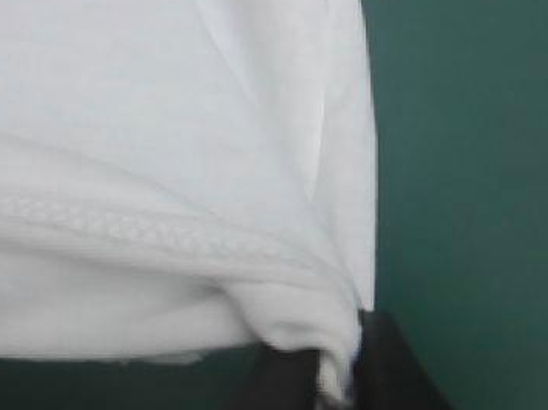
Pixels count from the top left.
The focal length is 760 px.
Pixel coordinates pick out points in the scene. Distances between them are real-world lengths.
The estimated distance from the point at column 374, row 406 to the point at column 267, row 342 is 2.2 centimetres.
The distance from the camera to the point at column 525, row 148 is 21.6 centimetres.
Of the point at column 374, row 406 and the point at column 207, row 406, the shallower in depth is the point at column 374, row 406.
